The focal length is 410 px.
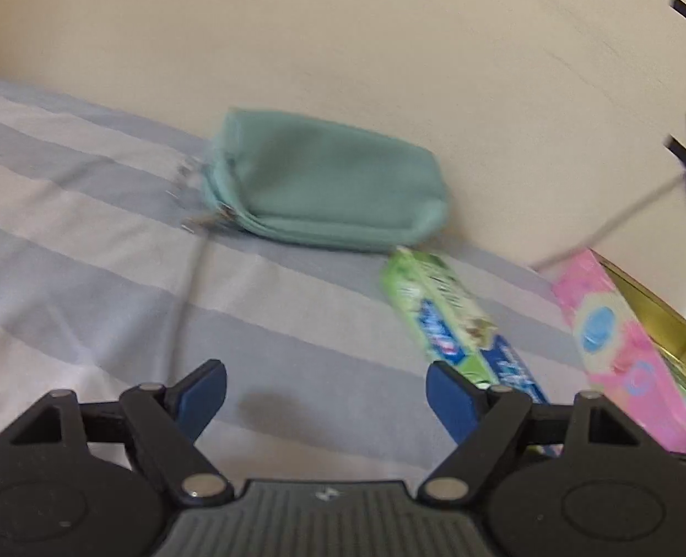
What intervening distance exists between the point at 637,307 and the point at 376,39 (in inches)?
18.90

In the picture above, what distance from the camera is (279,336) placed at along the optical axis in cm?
20.9

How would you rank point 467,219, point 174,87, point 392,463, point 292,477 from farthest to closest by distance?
point 467,219 → point 174,87 → point 392,463 → point 292,477

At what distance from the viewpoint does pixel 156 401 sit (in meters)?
0.086

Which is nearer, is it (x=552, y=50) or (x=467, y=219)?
(x=552, y=50)

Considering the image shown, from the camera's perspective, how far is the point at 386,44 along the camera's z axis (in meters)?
0.338

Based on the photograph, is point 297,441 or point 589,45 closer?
point 297,441

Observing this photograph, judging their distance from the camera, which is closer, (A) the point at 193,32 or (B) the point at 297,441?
(B) the point at 297,441

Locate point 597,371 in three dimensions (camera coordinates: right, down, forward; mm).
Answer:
(233, 85, 318)

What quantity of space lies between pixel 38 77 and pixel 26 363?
0.377m

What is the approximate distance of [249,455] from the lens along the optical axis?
150mm

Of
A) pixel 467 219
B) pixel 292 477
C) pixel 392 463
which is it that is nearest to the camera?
pixel 292 477

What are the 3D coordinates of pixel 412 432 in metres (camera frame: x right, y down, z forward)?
(0.036, 0.077, 0.195)

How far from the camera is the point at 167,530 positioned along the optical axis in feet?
0.167

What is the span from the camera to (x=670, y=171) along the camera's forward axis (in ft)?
1.351

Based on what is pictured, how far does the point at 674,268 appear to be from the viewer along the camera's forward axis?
512mm

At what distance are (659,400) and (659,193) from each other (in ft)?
1.160

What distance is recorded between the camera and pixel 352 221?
317 millimetres

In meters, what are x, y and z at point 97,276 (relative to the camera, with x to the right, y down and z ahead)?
(-0.125, -0.001, 0.183)

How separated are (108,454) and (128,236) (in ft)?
0.460

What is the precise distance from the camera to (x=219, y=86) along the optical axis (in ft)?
1.162

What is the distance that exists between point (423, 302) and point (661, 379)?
0.654ft

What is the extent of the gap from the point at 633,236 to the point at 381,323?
0.452m
